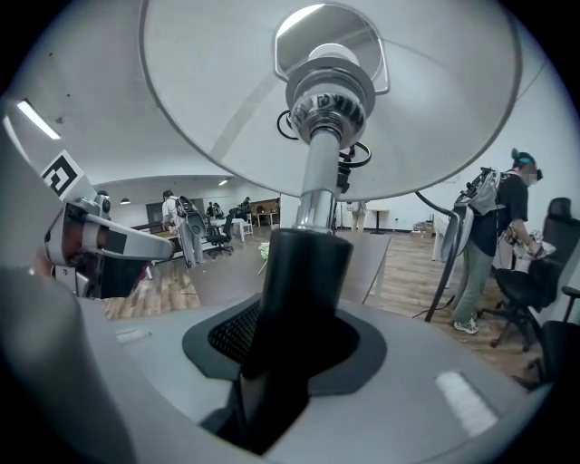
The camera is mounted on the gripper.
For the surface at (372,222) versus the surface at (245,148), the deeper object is the surface at (372,222).
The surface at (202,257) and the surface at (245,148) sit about 2.667 metres from each other.
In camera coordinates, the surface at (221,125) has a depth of 0.116 metres.
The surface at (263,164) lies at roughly 0.148 metres from the camera.
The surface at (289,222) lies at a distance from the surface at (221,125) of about 0.375 metres.
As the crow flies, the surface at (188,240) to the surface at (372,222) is 4.260 metres.
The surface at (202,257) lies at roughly 2.235 metres from the camera.
